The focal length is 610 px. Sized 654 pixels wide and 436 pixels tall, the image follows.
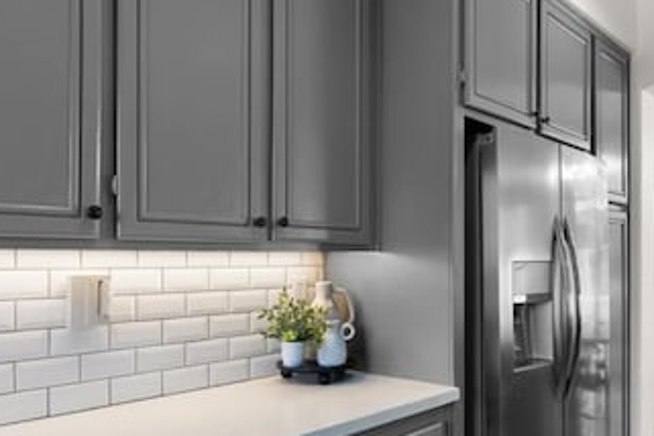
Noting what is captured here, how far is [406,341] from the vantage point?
2138 millimetres

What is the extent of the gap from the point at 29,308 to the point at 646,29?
3.21 m

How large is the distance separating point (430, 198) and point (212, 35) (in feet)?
2.76

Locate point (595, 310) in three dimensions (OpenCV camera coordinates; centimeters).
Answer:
(117, 40, 246)

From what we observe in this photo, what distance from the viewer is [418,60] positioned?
219 centimetres

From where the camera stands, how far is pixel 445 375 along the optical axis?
2.01m

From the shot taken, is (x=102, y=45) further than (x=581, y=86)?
No

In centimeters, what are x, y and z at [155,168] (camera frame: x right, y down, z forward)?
(-44, -13, 176)

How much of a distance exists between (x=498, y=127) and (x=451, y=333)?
0.74 metres

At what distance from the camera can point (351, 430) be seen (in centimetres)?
164

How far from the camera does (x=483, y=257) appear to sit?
6.73 feet

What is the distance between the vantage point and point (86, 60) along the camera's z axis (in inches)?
65.6

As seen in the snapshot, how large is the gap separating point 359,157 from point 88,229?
3.18 feet

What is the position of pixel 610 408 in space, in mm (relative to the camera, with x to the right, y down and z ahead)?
(1415, 950, 2796)

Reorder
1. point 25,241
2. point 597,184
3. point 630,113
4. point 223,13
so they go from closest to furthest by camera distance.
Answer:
point 25,241, point 223,13, point 597,184, point 630,113

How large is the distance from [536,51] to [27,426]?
222 cm

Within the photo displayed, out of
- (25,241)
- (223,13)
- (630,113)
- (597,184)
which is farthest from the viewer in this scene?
(630,113)

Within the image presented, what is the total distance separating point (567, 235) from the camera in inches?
92.1

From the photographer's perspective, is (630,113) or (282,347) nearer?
(282,347)

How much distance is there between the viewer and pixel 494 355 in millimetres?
2019

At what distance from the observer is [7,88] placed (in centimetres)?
154

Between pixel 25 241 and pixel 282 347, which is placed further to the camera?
pixel 282 347

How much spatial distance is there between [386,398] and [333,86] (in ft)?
3.56
